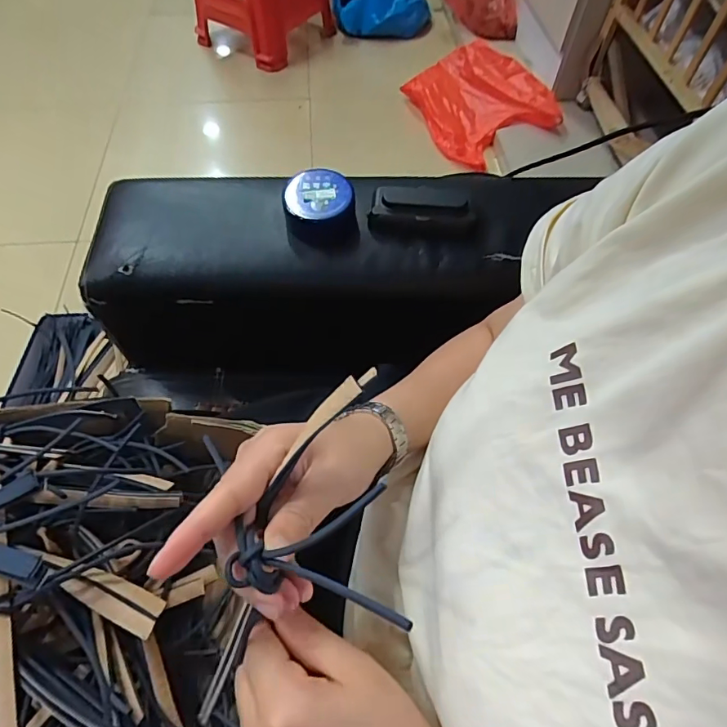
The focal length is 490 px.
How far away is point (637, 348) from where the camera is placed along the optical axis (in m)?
0.218

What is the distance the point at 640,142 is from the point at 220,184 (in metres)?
1.082

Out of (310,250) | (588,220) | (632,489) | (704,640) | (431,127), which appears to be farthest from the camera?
(431,127)

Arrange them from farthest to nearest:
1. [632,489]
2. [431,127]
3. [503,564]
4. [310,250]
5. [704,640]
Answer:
1. [431,127]
2. [310,250]
3. [503,564]
4. [632,489]
5. [704,640]

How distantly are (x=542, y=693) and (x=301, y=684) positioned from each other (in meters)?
0.105

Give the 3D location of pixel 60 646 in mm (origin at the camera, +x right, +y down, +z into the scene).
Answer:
(-186, 174, 300)

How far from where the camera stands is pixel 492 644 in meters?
0.212

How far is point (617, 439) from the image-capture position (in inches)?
8.36

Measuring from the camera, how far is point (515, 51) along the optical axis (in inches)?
61.74

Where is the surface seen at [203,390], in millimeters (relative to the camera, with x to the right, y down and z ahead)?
(-193, 33, 593)

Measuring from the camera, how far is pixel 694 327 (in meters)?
0.202

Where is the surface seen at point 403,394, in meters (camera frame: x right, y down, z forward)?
(0.029, 0.022, 0.353)

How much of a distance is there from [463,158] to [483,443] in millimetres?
1251

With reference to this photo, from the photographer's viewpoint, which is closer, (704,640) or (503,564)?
(704,640)

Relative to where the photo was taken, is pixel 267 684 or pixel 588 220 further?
pixel 588 220

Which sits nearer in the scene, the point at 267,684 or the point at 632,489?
the point at 632,489

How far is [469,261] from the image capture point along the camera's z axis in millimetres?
483

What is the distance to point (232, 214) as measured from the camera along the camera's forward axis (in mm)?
504

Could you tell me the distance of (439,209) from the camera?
1.553 ft

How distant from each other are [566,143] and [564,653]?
1.403 m

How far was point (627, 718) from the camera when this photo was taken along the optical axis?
0.172 m

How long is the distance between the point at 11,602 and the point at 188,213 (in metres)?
0.371

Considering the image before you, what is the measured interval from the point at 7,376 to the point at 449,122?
1524 mm
